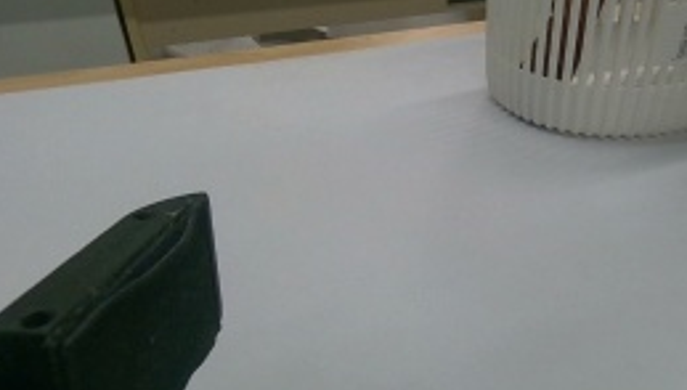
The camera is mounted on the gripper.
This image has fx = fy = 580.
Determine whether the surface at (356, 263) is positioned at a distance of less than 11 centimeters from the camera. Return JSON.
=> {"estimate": false}
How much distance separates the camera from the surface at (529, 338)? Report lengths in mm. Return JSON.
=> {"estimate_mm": 184}
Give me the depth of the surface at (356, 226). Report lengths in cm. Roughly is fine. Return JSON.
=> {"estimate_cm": 24}
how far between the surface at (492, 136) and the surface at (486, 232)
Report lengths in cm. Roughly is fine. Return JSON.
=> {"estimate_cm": 9}
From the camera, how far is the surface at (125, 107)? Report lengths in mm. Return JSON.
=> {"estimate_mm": 364}
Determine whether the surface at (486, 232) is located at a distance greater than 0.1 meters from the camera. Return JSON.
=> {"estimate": true}
